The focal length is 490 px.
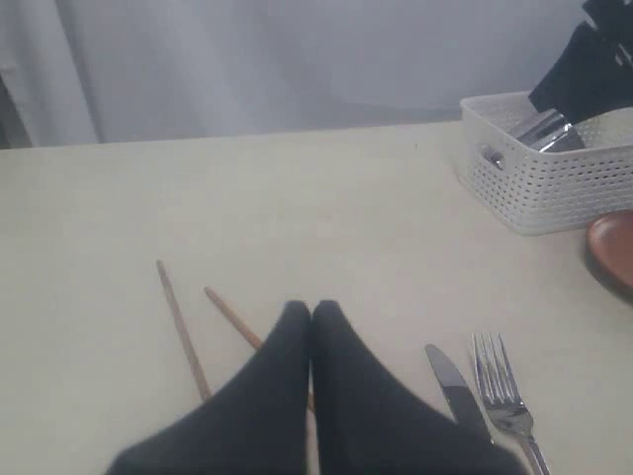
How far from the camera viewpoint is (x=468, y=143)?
0.539 m

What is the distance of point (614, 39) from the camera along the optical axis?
1.307ft

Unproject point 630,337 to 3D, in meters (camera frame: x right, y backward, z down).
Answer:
(0.231, -0.359, 0.089)

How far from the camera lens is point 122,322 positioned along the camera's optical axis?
1.232ft

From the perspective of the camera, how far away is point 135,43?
0.755m

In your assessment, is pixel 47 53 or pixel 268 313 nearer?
pixel 268 313

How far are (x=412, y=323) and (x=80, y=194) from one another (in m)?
0.384

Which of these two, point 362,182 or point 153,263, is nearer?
point 153,263

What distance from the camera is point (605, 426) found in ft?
0.982

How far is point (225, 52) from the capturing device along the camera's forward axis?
77.5 cm

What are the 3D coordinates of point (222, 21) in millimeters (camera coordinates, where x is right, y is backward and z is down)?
(-142, -749, -297)

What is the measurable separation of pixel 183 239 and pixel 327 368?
401 mm

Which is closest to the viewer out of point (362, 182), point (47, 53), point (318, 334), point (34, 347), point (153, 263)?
point (318, 334)

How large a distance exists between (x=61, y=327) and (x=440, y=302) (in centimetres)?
29.3

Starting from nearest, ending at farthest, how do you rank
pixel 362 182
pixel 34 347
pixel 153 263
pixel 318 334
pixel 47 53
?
pixel 318 334, pixel 34 347, pixel 153 263, pixel 362 182, pixel 47 53

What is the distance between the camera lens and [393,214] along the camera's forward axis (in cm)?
50.3

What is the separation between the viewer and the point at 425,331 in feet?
1.200

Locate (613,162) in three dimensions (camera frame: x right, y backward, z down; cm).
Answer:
(27.1, -44.6, -4.8)

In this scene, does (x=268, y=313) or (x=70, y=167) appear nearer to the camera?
(x=268, y=313)

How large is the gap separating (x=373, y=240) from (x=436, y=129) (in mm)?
292

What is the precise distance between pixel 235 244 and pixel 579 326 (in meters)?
0.292

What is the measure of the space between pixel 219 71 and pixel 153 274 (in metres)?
0.466

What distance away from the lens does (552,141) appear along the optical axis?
0.457 meters
